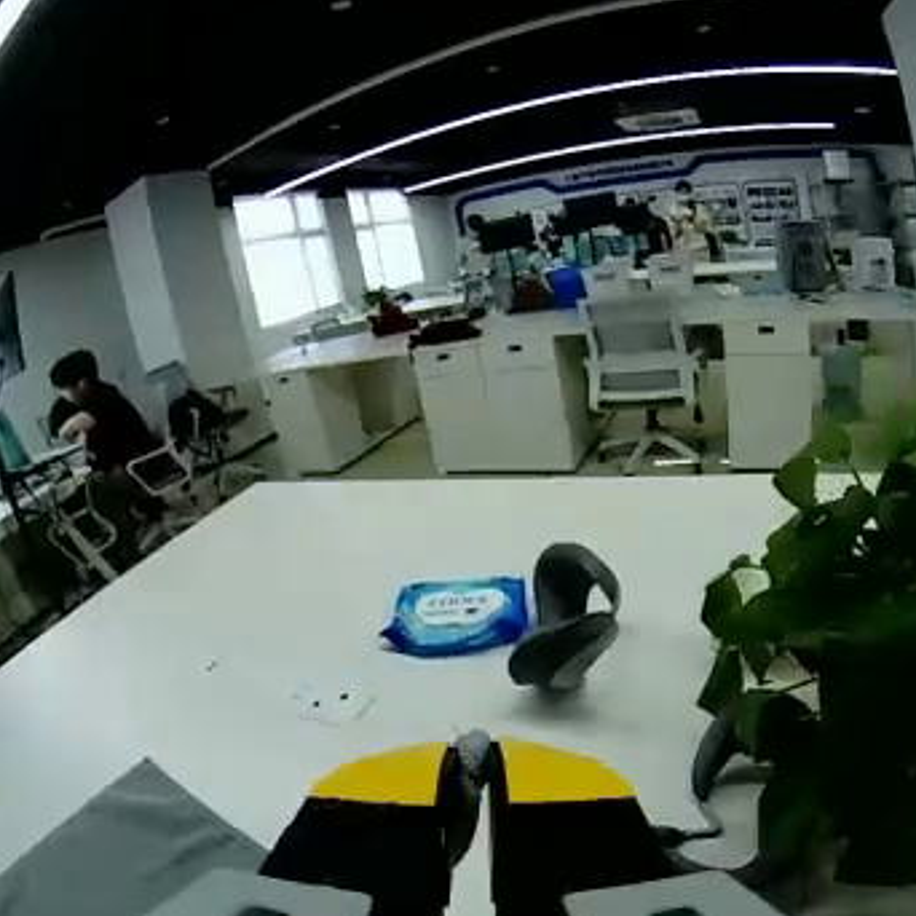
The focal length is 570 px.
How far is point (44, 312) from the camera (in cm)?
386.6
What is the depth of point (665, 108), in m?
4.766
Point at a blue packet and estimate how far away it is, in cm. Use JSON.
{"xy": [470, 614], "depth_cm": 66.5}
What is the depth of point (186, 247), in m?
4.048
